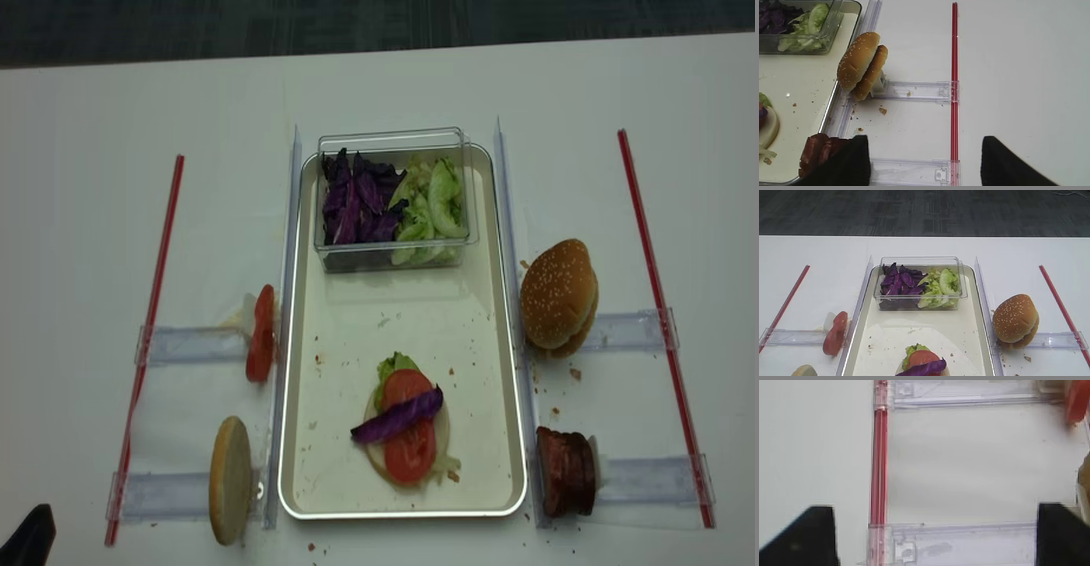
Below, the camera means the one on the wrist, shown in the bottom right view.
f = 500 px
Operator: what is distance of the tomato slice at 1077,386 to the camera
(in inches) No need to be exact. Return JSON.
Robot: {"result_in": 14}
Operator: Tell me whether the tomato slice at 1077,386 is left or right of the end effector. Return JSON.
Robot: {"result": "right"}
